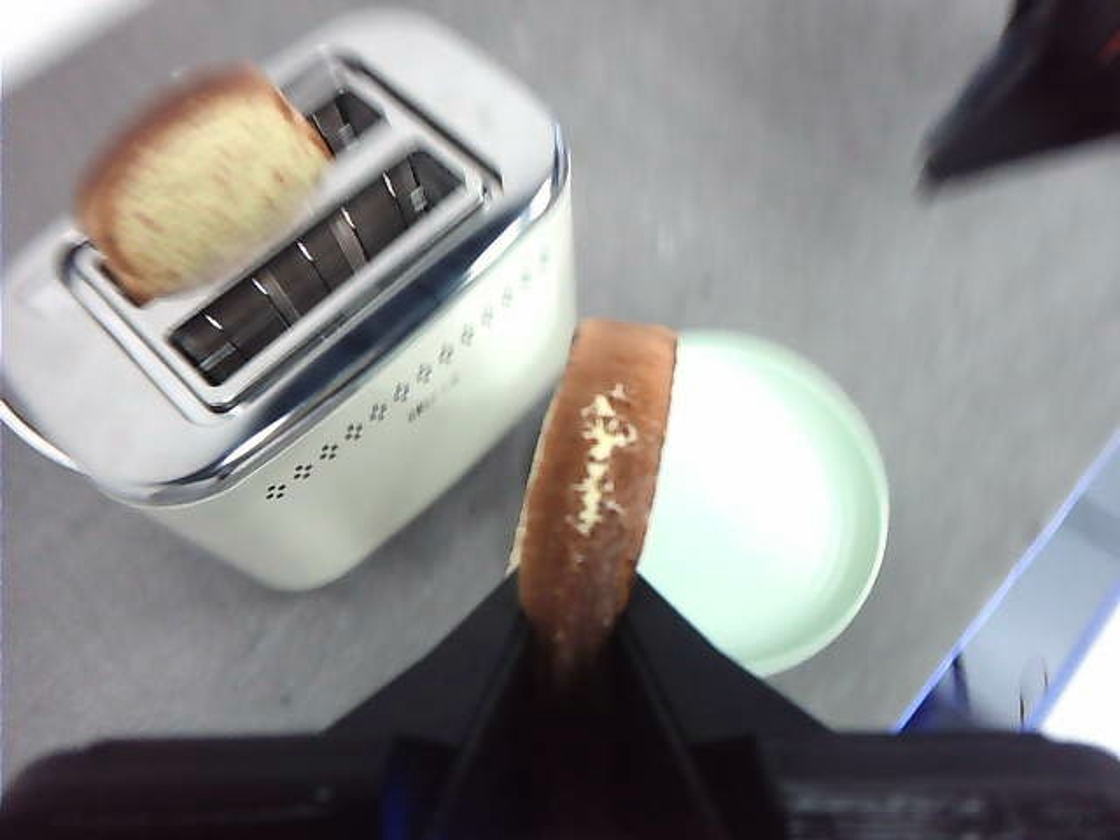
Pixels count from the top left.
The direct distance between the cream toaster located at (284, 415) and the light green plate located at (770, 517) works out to 278mm.
